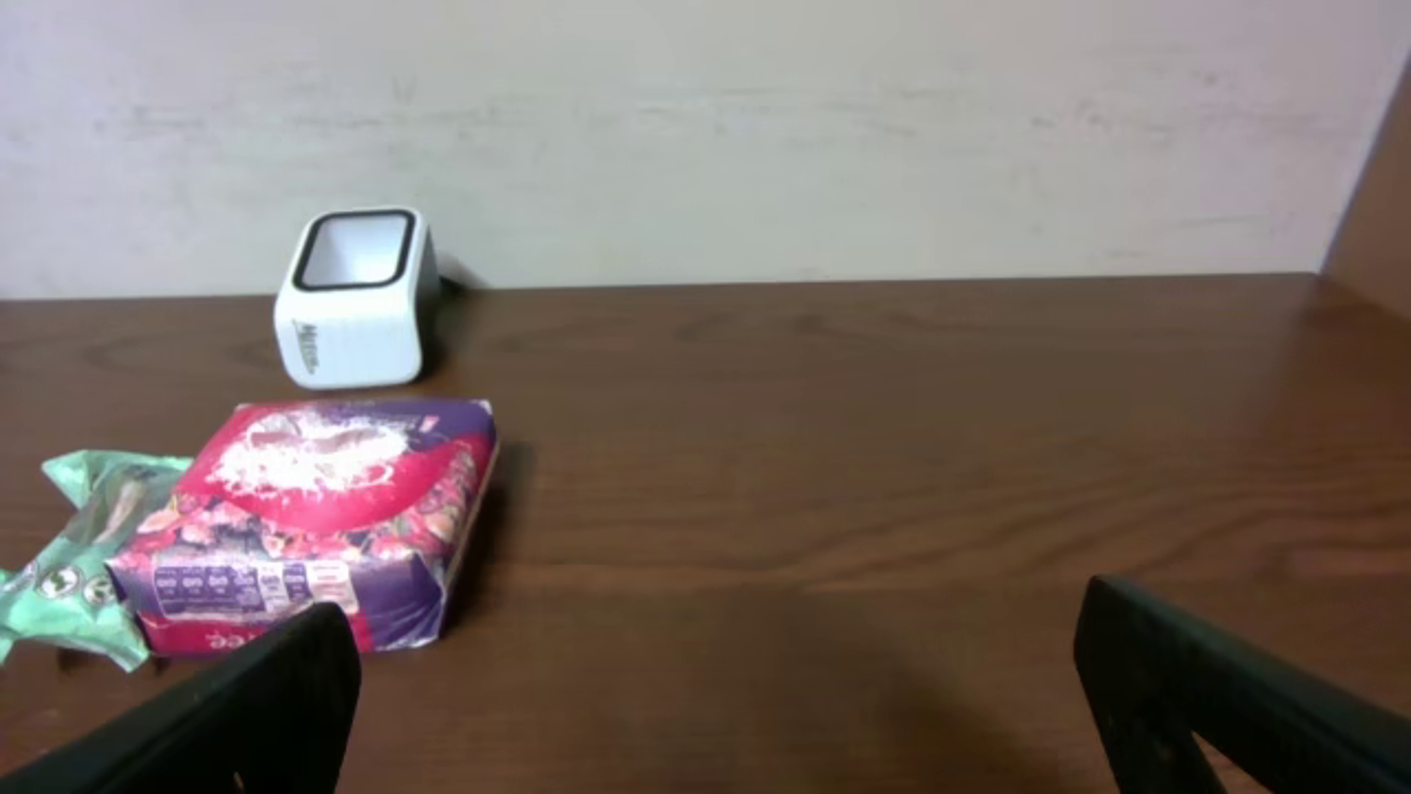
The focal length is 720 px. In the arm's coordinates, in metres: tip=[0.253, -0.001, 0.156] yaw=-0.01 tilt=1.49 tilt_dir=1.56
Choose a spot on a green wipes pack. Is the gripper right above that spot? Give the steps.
Green wipes pack: at (60, 609)
Spot straight below the gripper: below the image
Error right in the image ≈ -0.247 m
Error up in the image ≈ 0.129 m
Image right, in the arm's axes = (cos(yaw), sin(yaw)) = (cos(-0.01), sin(-0.01)) = (1.000, -0.010)
Image up, in the arm's axes = (-sin(yaw), cos(yaw)) = (0.010, 1.000)
Move = error right · image right + error up · image up = -0.247 · (1.000, -0.010) + 0.129 · (0.010, 1.000) = (-0.246, 0.131) m
New position = tip + move = (0.253, -0.001) + (-0.246, 0.131) = (0.007, 0.130) m
Distance to move = √((-0.246)² + 0.131²) = 0.279 m
Lined up (within 0.02 m)? 0.279 ≥ 0.02, so no
